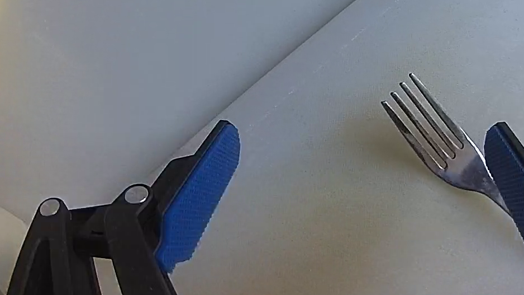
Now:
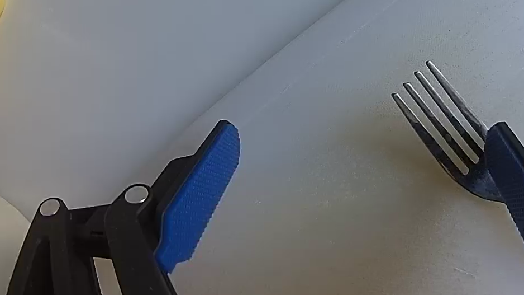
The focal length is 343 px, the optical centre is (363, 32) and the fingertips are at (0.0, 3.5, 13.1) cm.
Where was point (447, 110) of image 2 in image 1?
[428, 114]
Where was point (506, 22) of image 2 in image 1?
[478, 34]
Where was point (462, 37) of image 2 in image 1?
[440, 49]
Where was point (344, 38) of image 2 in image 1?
[337, 51]
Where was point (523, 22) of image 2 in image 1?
[493, 34]
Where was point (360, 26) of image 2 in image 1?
[351, 40]
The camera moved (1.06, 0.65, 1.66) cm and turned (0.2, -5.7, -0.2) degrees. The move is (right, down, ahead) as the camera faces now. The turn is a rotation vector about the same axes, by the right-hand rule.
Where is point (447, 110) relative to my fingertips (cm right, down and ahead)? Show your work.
Match in image 1: (428, 114)
Lens distortion: too large to triangulate
Depth by eye ≈ 12.6 cm
Right of the camera = (x - centre x) × depth / focal length = (447 - 363) × 12.6 / 343 = 3.1 cm
Down from the camera = (y - centre y) × depth / focal length = (110 - 32) × 12.6 / 343 = 2.9 cm
From the fingertips = (right, down, depth) - fingertips = (3.1, 2.9, 12.6) - (0.0, 3.5, 13.1) = (3.1, -0.6, -0.5) cm
Between the fingers? maybe
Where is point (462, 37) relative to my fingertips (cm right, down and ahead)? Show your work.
Match in image 1: (440, 49)
Lens distortion: too large to triangulate
Depth by eye ≈ 13.7 cm
Right of the camera = (x - centre x) × depth / focal length = (462 - 363) × 13.7 / 343 = 4.0 cm
Down from the camera = (y - centre y) × depth / focal length = (37 - 32) × 13.7 / 343 = 0.2 cm
From the fingertips = (right, down, depth) - fingertips = (4.0, 0.2, 13.7) - (0.0, 3.5, 13.1) = (4.0, -3.3, 0.6) cm
Between the fingers? no
